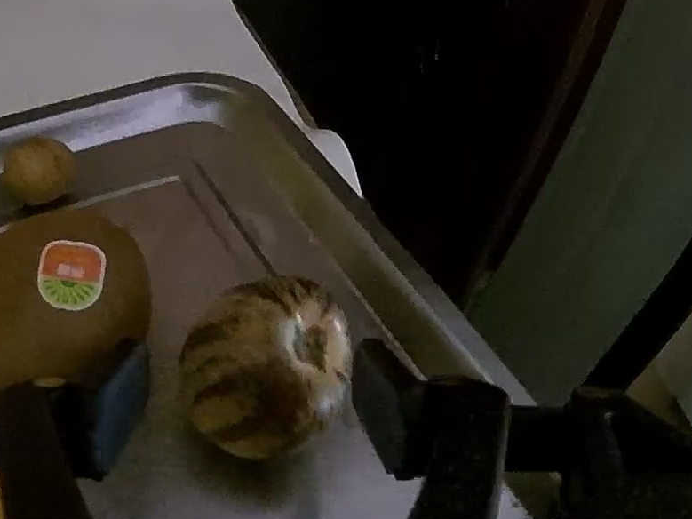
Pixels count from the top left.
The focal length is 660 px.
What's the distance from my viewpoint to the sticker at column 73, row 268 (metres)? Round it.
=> Around 0.17 metres.
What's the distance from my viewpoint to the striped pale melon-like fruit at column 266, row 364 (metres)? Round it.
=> Around 0.16 metres.
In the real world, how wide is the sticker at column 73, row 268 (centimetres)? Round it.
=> About 2 centimetres across.
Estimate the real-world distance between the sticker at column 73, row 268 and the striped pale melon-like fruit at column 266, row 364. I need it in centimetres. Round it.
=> Estimated: 6 centimetres.
